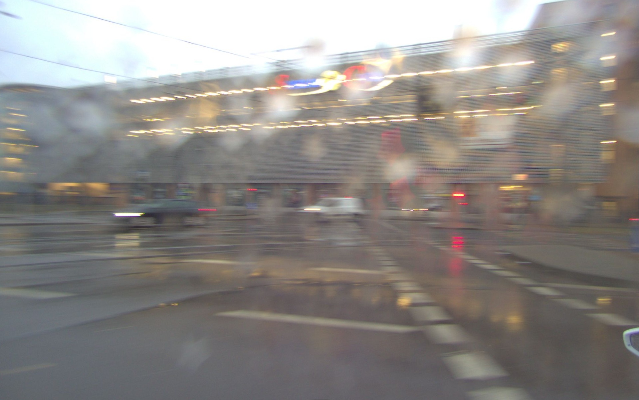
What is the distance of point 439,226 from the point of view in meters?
20.7

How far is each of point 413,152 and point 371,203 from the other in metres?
9.22

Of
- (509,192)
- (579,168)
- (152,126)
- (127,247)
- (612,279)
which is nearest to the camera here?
(612,279)

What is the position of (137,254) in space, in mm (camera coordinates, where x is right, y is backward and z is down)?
(-4496, -7977, 1216)

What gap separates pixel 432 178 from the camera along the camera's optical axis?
4536 centimetres

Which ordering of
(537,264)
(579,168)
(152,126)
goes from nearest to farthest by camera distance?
(537,264)
(579,168)
(152,126)

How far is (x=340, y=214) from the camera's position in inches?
987

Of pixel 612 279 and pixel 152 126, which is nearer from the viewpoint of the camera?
pixel 612 279

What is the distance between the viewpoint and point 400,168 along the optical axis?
126 ft

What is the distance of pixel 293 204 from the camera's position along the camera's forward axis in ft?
172

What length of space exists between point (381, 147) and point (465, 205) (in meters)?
14.2

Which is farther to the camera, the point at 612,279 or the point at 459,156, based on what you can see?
the point at 459,156

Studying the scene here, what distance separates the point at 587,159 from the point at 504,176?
91.4 feet

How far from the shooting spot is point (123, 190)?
6299cm

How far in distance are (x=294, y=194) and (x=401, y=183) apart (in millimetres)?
16794

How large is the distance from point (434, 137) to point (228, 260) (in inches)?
1285

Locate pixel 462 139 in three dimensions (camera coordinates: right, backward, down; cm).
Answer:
(1888, -4410, -818)

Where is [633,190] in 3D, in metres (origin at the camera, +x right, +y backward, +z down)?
(6.57, -6.91, -0.24)

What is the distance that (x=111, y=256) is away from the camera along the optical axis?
757 cm

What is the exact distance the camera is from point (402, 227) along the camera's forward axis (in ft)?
154

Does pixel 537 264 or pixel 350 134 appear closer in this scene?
pixel 537 264

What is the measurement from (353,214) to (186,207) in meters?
12.5

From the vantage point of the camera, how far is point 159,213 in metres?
17.0
